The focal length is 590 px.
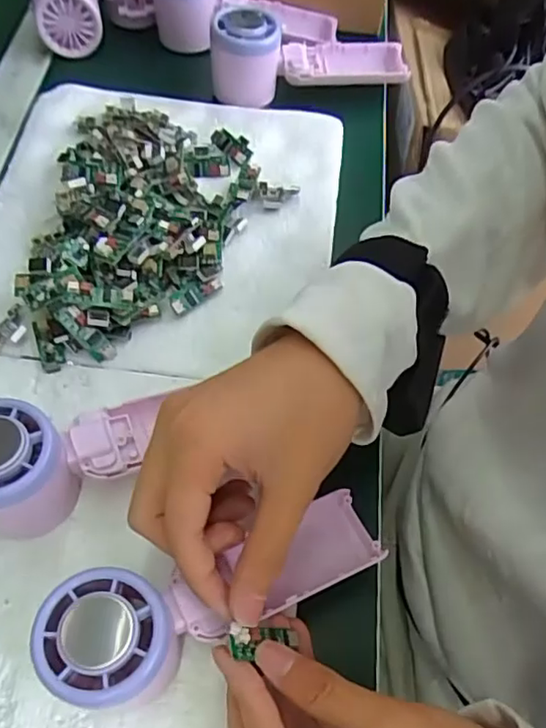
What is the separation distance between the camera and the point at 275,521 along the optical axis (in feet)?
0.810

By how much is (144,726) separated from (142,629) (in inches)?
2.53

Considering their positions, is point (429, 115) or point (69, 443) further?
point (429, 115)

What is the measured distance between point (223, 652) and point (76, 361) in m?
0.209

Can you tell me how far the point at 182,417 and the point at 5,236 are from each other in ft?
0.856

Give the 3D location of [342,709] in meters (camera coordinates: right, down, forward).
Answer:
(0.028, 0.141, 0.218)

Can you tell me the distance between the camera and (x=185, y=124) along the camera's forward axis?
498 mm

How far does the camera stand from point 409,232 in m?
0.296

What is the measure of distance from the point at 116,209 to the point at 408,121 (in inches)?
12.92

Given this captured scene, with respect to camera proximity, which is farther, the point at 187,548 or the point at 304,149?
the point at 304,149

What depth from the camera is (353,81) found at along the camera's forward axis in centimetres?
53.9

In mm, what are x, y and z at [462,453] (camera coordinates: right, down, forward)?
(129, 63, 394)

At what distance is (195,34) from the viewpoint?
1.870 feet

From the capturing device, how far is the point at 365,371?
26.1 cm

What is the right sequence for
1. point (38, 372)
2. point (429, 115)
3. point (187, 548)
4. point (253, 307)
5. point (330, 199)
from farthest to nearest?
1. point (429, 115)
2. point (330, 199)
3. point (253, 307)
4. point (38, 372)
5. point (187, 548)

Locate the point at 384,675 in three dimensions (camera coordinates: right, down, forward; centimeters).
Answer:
(8.9, 25.0, 43.4)

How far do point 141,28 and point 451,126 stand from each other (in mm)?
295

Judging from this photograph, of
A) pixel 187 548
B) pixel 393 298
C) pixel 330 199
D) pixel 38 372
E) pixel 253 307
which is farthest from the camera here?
pixel 330 199

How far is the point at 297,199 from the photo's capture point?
45.8 cm

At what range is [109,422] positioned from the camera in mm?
317

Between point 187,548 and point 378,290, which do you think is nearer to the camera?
point 187,548

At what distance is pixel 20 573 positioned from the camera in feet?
0.958

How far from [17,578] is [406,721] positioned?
0.669ft
